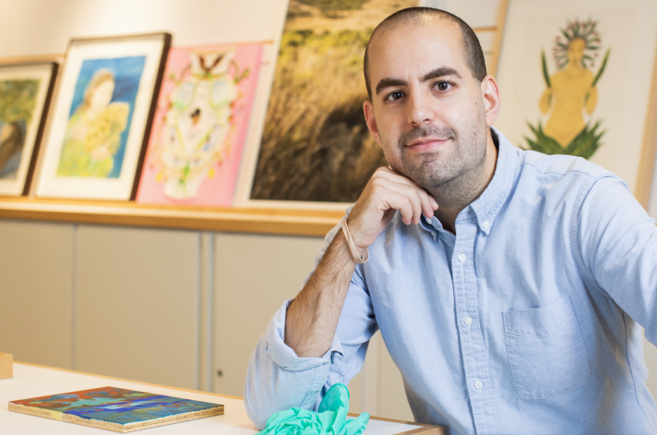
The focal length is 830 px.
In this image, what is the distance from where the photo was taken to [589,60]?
2.89 meters

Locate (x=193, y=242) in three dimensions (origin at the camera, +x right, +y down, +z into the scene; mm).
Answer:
(-545, 101, 3377)

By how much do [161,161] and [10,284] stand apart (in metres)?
0.94

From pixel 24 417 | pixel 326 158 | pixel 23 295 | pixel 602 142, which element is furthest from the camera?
pixel 23 295

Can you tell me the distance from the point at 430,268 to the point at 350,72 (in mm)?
1822

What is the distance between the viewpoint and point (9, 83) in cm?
452

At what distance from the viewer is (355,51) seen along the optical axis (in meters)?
3.39

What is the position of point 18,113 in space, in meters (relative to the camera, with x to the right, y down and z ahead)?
(-1.64, -0.55, 4.43)

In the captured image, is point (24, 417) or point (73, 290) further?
point (73, 290)

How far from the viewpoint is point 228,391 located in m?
3.29

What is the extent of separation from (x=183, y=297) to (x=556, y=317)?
2.10 m

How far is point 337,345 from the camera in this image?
5.55ft

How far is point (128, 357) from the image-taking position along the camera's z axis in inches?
141

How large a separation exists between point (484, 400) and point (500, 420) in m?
0.05

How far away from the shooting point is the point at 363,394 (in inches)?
114

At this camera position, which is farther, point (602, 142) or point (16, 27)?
point (16, 27)

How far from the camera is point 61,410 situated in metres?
1.53

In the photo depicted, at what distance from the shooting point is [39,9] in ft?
14.9

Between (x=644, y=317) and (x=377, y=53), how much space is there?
2.42ft

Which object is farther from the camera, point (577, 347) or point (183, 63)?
point (183, 63)

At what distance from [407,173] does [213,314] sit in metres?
1.79

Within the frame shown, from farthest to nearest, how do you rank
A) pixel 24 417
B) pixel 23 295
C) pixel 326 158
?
pixel 23 295 > pixel 326 158 > pixel 24 417

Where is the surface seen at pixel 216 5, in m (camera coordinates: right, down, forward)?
(-0.53, -1.00, 3.92)
